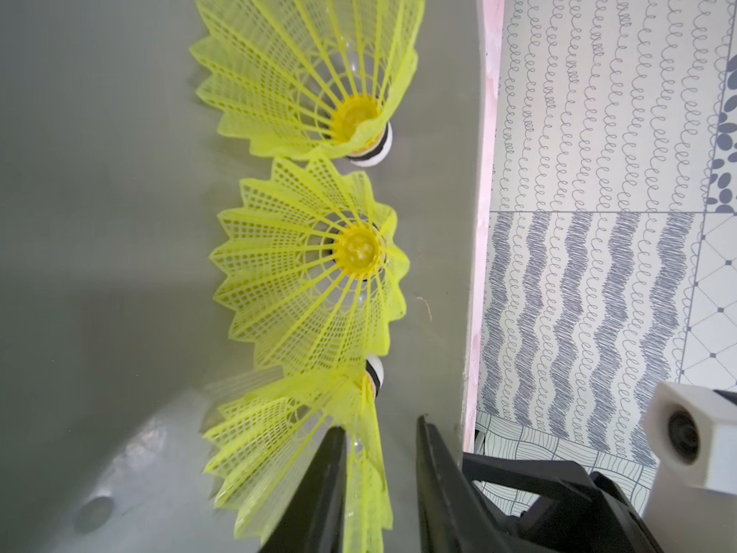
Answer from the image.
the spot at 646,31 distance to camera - 39 cm
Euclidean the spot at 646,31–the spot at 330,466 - 61 cm
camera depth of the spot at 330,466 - 8 cm
